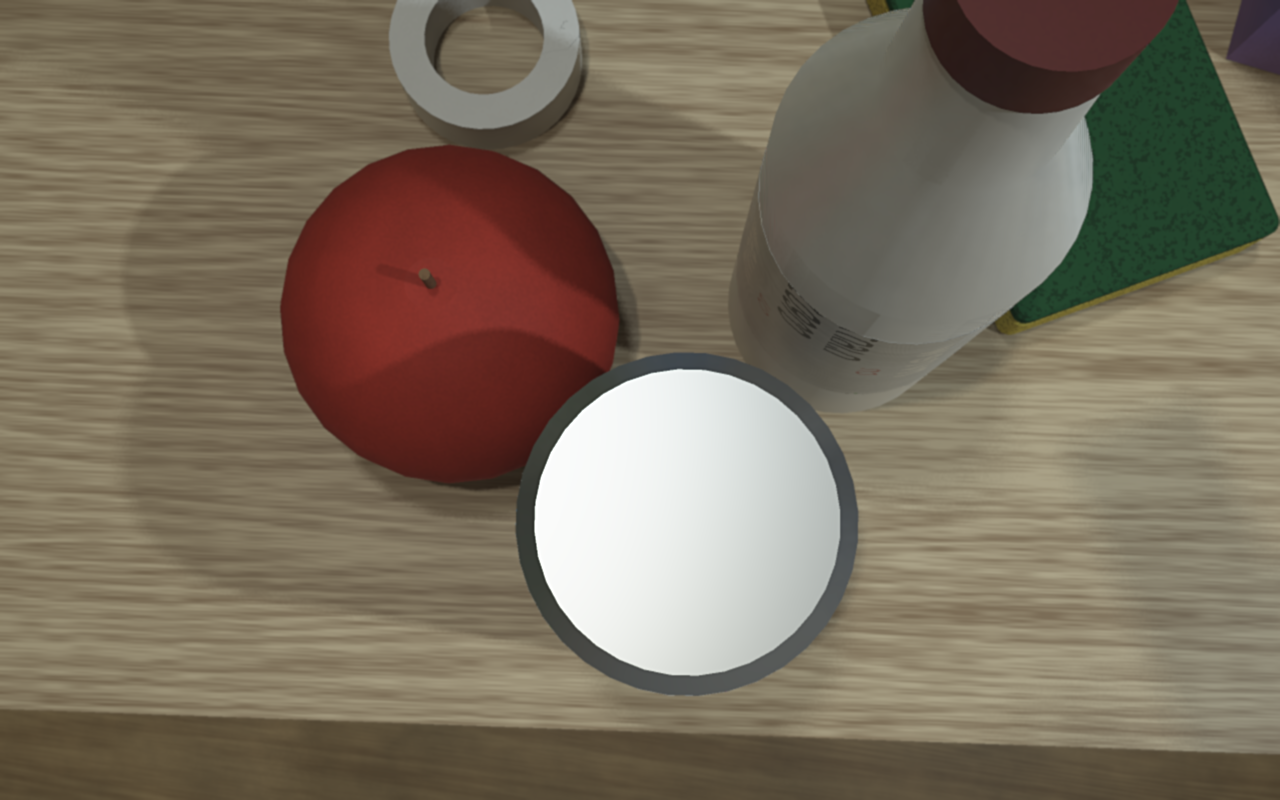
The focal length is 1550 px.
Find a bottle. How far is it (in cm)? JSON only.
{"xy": [922, 186], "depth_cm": 24.8}
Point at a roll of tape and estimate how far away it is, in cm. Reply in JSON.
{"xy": [494, 111], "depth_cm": 41.1}
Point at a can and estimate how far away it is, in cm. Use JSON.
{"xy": [686, 524], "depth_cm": 29.4}
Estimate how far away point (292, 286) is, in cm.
36.3
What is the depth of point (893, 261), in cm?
26.8
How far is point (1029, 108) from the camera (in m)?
0.207
